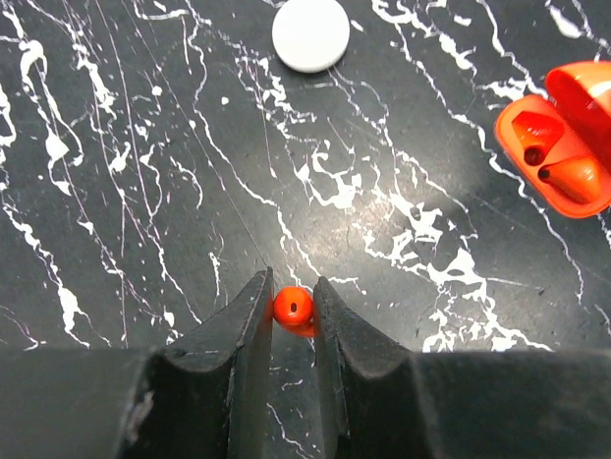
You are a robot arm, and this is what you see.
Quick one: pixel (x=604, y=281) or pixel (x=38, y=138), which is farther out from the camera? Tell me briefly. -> Pixel (x=38, y=138), it's more distant.
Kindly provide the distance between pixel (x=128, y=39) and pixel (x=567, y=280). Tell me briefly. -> That's roughly 32.8 centimetres.
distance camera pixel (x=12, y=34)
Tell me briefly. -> Estimated at 27.6 centimetres.
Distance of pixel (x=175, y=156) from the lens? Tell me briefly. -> That's 25.4 centimetres.
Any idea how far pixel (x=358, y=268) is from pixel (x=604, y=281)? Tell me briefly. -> The distance is about 14.4 centimetres.
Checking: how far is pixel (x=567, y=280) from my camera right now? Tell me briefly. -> Pixel (x=567, y=280) sits about 22.8 centimetres away.
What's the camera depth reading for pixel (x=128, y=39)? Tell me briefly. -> Approximately 26.9 centimetres.
